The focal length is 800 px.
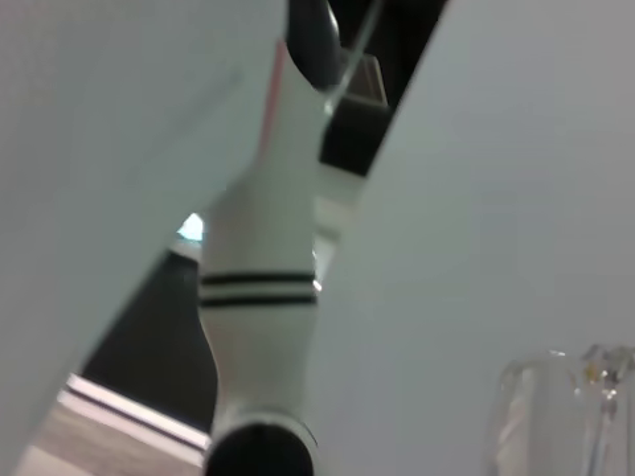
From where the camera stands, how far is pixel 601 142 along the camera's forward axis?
82.1 centimetres

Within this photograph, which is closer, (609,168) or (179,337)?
(609,168)

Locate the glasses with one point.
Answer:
[581,458]

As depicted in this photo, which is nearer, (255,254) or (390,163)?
(255,254)

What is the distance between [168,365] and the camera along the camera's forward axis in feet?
18.112

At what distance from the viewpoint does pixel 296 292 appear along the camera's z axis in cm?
43.6

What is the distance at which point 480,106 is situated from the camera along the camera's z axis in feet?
2.828

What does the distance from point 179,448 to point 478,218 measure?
471.5cm

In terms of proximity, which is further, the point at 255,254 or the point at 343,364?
the point at 343,364

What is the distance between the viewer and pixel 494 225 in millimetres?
818

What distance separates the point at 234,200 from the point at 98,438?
16.669 ft

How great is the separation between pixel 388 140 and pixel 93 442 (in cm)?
463.6

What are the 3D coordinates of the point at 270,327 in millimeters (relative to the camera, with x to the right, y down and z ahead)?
(-25, 48, 428)

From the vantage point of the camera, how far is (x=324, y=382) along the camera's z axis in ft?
2.633

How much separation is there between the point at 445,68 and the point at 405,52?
10.713 feet

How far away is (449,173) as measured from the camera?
0.846 m

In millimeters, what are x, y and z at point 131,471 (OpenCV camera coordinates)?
(-1072, 1349, 4620)

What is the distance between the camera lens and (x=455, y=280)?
808 mm
